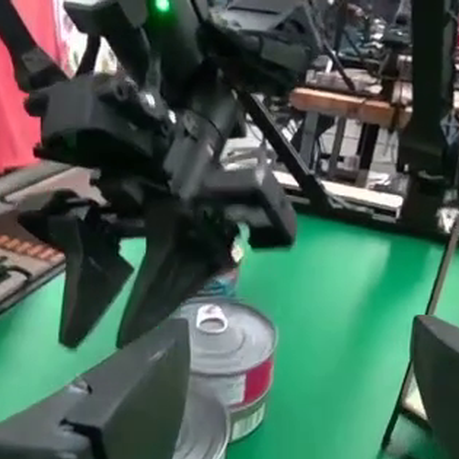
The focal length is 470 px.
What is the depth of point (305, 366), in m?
0.404
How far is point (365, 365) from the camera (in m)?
0.413
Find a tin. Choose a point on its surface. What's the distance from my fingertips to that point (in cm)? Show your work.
Where the fingertips would meet: pixel (295, 341), depth ~ 10.9 cm
Tin: pixel (232, 332), depth ~ 32.5 cm
Ahead = object depth - fingertip depth = 32.5 - 10.9 = 21.6 cm
Right of the fingertips ~ -2.2 cm
Down from the fingertips ~ 3.1 cm
Straight-line distance = sqrt(ahead**2 + right**2 + down**2) = sqrt(21.6**2 + (-2.2)**2 + 3.1**2) = 21.9 cm
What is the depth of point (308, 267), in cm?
57.4
